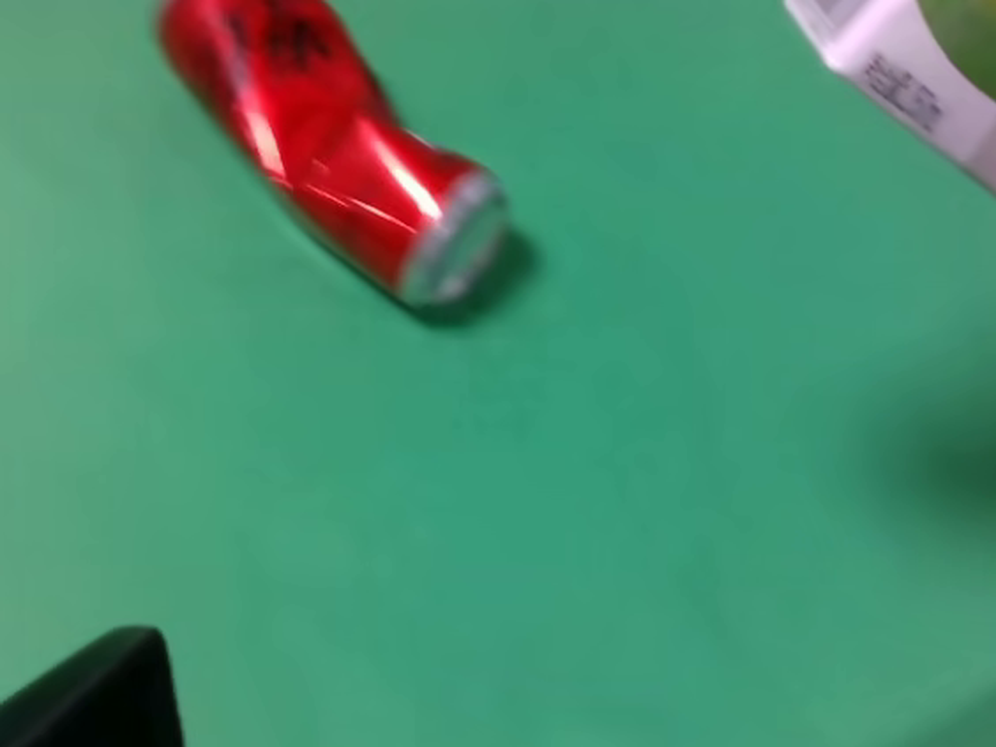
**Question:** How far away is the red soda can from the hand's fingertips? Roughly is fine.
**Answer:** 274 mm

